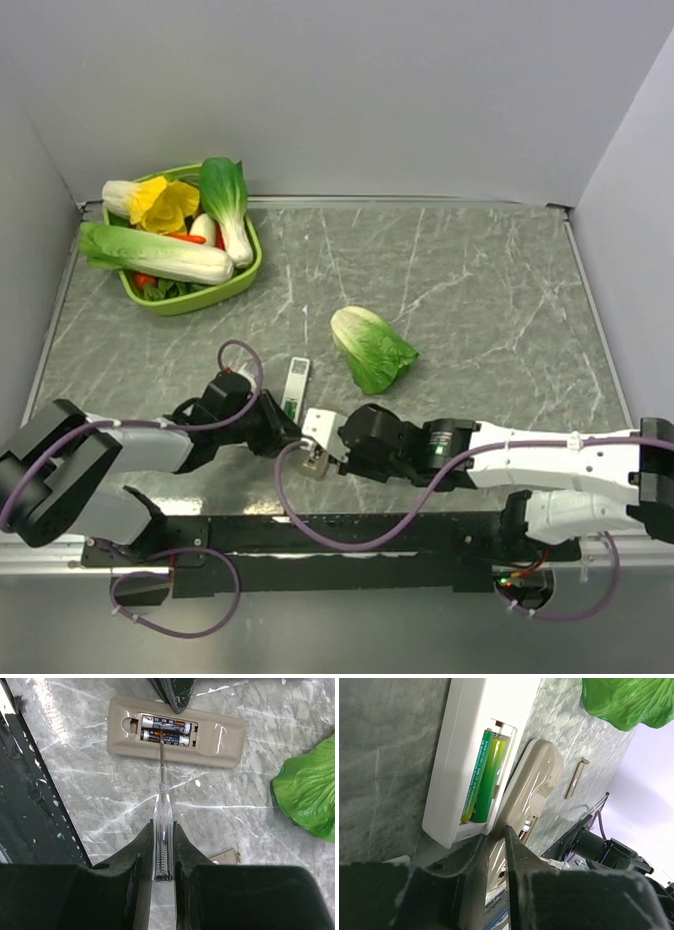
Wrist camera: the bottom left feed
Operator: Can I get the width of the beige remote control at (x=219, y=735)? Report lengths in centimeters.
Robot: 4.1 cm.
Operator: What is the longest dimension of the beige remote control at (x=219, y=735)? Report lengths in centimeters.
Robot: 12.8 cm.
Operator: farther from camera: the screwdriver at (x=163, y=798) or the loose battery cover at (x=226, y=857)?
Robot: The loose battery cover.
